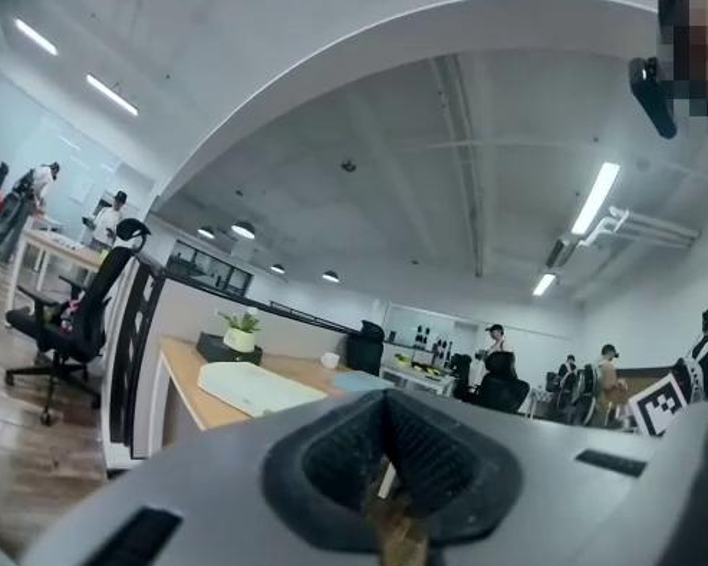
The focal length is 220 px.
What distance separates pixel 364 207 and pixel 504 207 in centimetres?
264.9

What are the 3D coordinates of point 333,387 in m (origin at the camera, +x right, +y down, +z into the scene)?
(-0.104, 0.499, 0.981)

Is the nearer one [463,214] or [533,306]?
[463,214]

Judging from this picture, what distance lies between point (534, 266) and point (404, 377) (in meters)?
4.08

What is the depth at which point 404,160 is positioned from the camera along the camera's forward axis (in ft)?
9.56

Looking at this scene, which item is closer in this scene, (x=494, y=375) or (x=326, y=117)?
(x=494, y=375)

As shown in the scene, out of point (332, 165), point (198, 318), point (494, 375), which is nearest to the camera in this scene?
point (198, 318)

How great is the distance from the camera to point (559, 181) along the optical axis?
75.78 inches

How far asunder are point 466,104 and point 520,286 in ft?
15.75

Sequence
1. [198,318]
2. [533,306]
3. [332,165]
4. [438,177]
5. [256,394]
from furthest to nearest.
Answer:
[533,306], [332,165], [438,177], [198,318], [256,394]

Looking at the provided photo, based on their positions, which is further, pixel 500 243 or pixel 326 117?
pixel 500 243

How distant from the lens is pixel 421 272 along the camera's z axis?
572.1 centimetres

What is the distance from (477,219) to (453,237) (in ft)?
3.38

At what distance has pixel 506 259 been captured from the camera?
411.5 cm

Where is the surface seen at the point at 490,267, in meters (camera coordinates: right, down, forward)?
(3.400, -0.387, 4.762)

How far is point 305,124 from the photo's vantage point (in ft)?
9.12

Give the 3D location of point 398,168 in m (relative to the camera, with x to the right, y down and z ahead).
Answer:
(0.661, -1.786, 3.082)

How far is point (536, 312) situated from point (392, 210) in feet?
14.37

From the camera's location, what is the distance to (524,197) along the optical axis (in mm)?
2463

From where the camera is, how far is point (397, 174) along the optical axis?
3181mm

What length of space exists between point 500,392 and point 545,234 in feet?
10.79

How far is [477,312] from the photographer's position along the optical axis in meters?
4.89

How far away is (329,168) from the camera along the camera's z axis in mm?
3565
